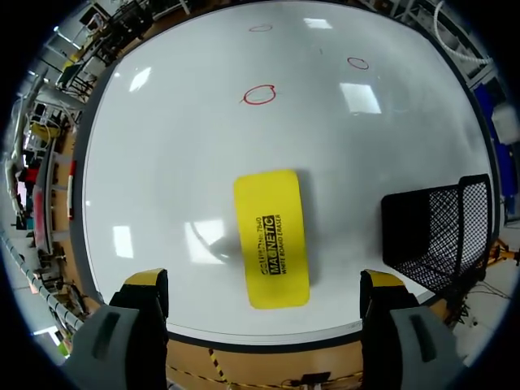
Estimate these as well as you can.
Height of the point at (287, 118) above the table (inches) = 0.0
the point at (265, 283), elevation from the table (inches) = 1.1
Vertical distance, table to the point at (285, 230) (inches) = 1.0
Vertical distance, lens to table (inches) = 6.0
